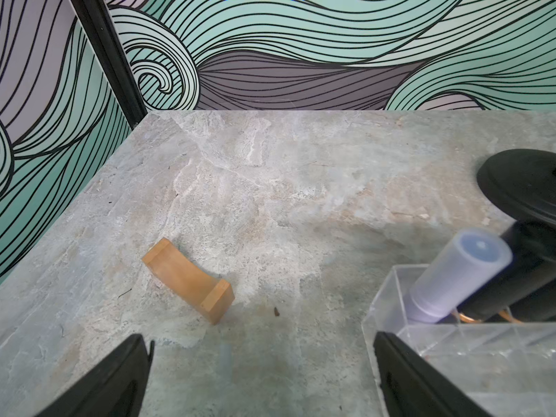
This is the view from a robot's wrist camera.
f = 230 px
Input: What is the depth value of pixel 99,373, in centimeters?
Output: 6.5
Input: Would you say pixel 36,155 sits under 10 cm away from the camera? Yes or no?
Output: no
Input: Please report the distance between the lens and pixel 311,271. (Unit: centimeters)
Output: 20.2
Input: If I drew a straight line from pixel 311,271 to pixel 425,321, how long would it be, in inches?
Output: 3.7
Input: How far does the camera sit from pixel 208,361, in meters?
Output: 0.156
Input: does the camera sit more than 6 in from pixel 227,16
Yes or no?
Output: yes
